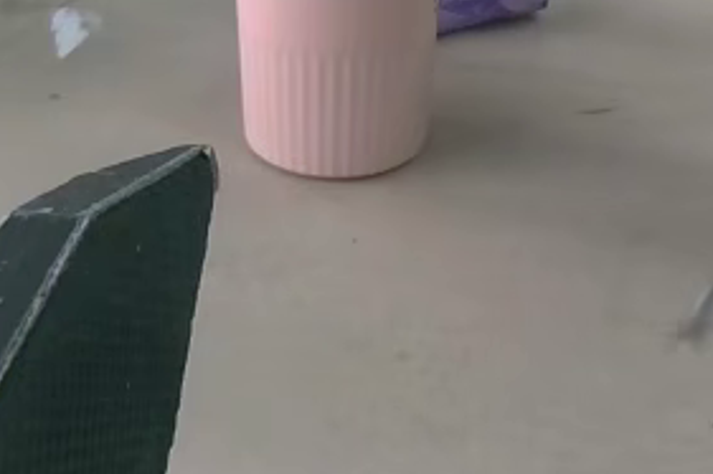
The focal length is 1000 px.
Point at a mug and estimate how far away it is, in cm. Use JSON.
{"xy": [336, 29], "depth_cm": 36.3}
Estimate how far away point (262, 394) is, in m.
0.288
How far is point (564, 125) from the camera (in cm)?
44.5
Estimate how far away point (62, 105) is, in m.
0.435
